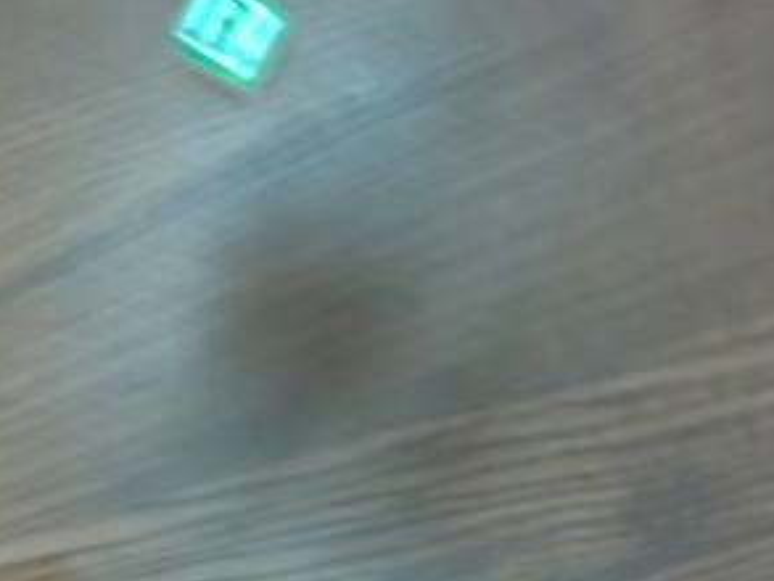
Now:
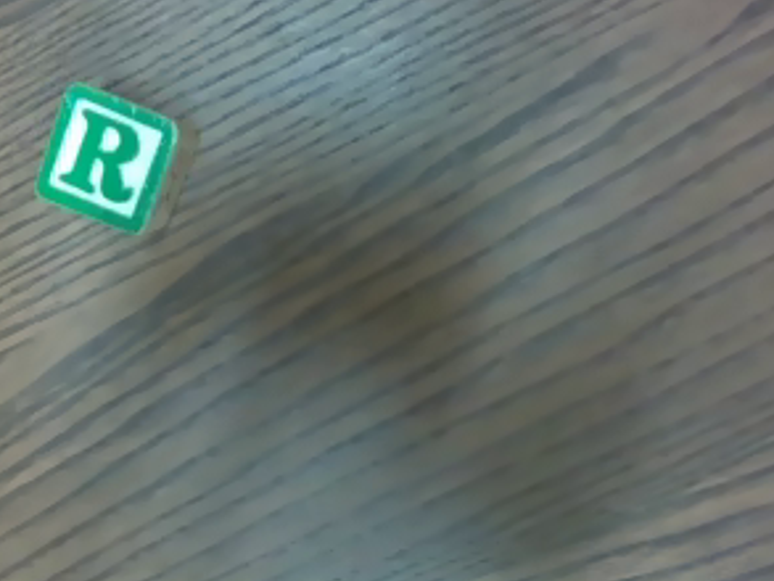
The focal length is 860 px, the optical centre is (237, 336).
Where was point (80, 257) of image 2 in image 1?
[175, 112]
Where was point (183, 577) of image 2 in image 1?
[215, 387]
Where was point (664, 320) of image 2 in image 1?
[619, 223]
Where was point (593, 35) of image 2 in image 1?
out of view
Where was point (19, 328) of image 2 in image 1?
[117, 164]
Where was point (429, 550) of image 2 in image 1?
[416, 387]
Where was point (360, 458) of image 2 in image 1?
[373, 304]
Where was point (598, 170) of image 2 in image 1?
[584, 100]
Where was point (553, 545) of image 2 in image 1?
[513, 393]
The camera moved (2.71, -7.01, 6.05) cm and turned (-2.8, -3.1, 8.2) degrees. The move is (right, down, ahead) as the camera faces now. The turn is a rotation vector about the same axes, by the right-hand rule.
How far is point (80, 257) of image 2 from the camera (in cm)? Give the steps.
In image 1: (175, 112)
Lens distortion: small
Without the rotation = (175, 112) rotated by (2.8, 3.1, -8.2) degrees = (186, 75)
Shift in y = 75 − 257 = -182 px
Pixels from centre = 75 − 336 = -261 px
Depth = (focal length × move down − pixels from centre × move ahead) ÷ shift = (860 × (-7.01) − (-261) × 6.05) ÷ (-182) = (-6028.6 − (-1579.05)) ÷ (-182) = -4449.55 ÷ (-182) = 24.4 cm
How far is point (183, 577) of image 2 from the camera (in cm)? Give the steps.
In image 1: (215, 387)
Lens distortion: small
Without the rotation = (215, 387) rotated by (2.8, 3.1, -8.2) degrees = (266, 344)
Shift in y = 344 − 577 = -233 px
Pixels from centre = 344 − 336 = 8 px
Depth = (focal length × move down − pixels from centre × move ahead) ÷ shift = (860 × (-7.01) − 8 × 6.05) ÷ (-233) = (-6028.6 − 48.4) ÷ (-233) = -6077 ÷ (-233) = 26.1 cm
